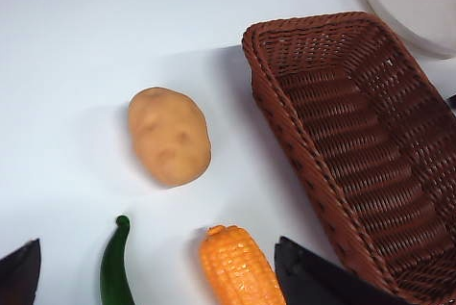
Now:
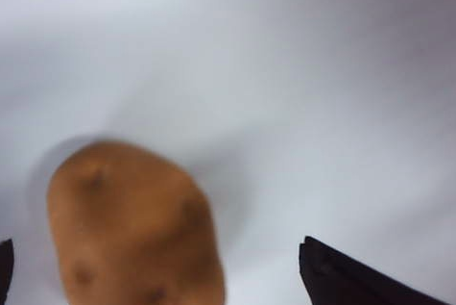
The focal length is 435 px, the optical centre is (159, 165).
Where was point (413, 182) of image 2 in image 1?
hidden
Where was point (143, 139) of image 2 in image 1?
hidden
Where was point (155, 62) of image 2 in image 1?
[173, 70]
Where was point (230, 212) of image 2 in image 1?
[213, 141]
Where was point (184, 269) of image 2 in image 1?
[194, 129]
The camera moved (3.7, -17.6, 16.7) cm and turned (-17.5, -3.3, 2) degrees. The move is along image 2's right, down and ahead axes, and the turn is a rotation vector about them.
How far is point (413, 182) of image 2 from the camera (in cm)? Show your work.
Same point in image 1: hidden, so can't triangulate
Depth by eye ≈ 24.5 cm
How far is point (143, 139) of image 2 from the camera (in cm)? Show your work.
Same point in image 1: hidden, so can't triangulate
Depth by eye ≈ 23.1 cm
